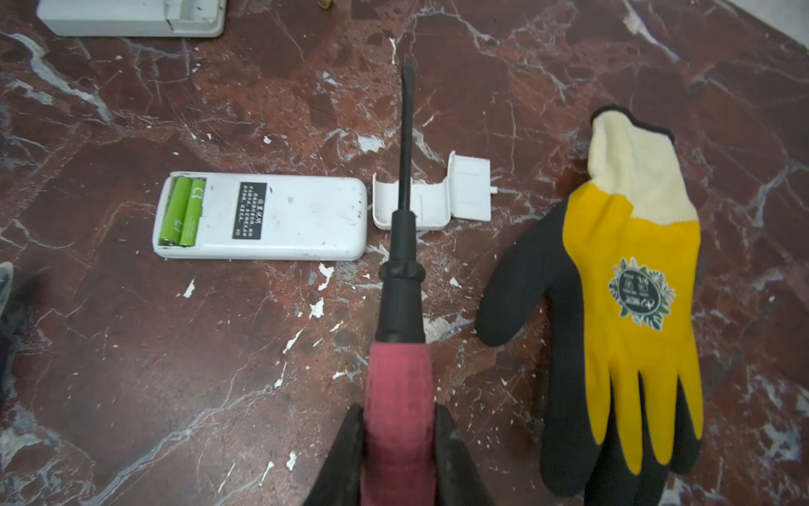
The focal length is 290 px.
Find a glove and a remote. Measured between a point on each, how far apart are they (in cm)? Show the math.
Glove: at (630, 280), depth ≈ 18.2 cm
Remote: at (302, 217), depth ≈ 18.5 cm
Offset in the image plane ≈ 21.4 cm
Depth offset = 18.5 − 18.2 = 0.3 cm
Distance = √(offset in the image plane² + depth offset²) = √(21.4² + 0.3²) = 21.4 cm
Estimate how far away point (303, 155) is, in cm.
21.7
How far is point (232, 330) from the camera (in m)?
0.18
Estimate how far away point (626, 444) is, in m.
0.15
